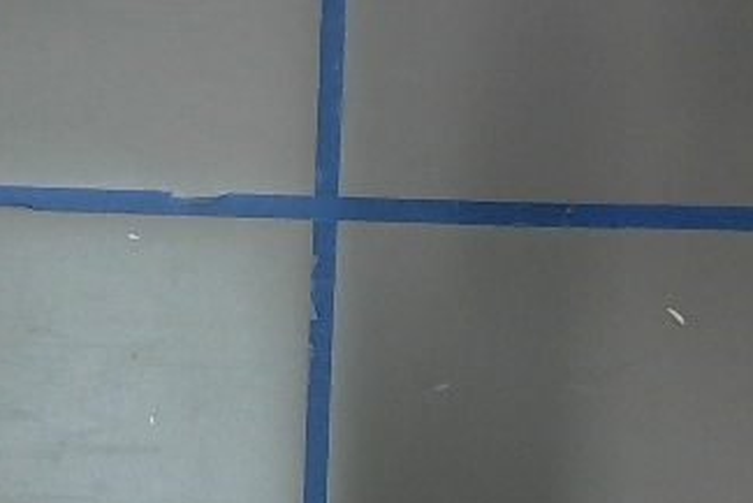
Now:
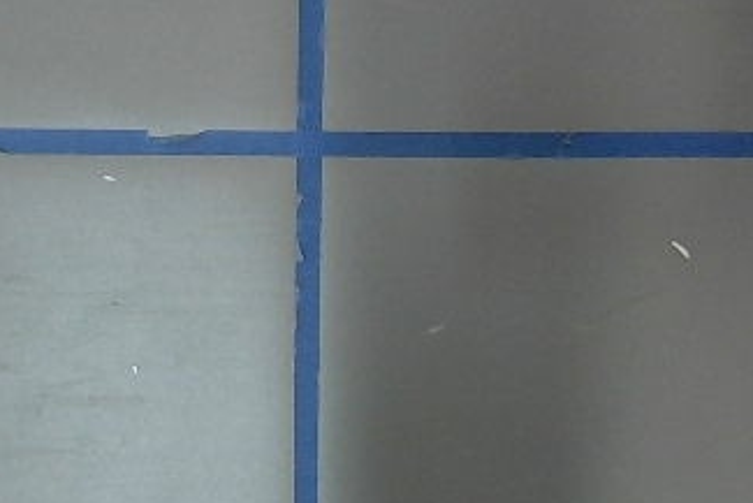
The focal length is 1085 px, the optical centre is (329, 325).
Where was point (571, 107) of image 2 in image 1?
[574, 180]
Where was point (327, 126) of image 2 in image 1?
[343, 192]
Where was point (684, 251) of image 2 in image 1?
[679, 317]
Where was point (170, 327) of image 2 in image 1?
[187, 380]
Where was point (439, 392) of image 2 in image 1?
[444, 448]
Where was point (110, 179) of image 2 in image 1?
[133, 237]
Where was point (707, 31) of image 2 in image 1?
[703, 111]
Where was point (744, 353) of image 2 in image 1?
[736, 415]
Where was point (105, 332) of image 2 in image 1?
[124, 384]
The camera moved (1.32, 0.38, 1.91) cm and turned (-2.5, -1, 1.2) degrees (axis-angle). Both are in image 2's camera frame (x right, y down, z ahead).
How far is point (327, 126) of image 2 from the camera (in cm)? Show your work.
Match in image 1: (343, 192)
Lens distortion: small
Without the rotation = (343, 192) rotated by (2.5, 1, -1.2) degrees = (359, 143)
Disparity in x = 359 - 327 = 32 px
Pixels from centre = 359 - 329 = 30 px
Depth = (focal length * move right - pixels from centre * move ahead) / disparity = (1085 * 1.32 - 30 * 1.91) / 32 = (1432.2 - 57.3) / 32 = 1374.9 / 32 = 43.0 cm
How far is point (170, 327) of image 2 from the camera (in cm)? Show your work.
Match in image 1: (187, 380)
Lens distortion: small
Without the rotation = (187, 380) rotated by (2.5, 1, -1.2) degrees = (207, 335)
Disparity in x = 207 - 170 = 37 px
Pixels from centre = 207 - 329 = -122 px
Depth = (focal length * move right - pixels from centre * move ahead) / disparity = (1085 * 1.32 - (-122) * 1.91) / 37 = (1432.2 - (-233.02)) / 37 = 1665.22 / 37 = 45.0 cm
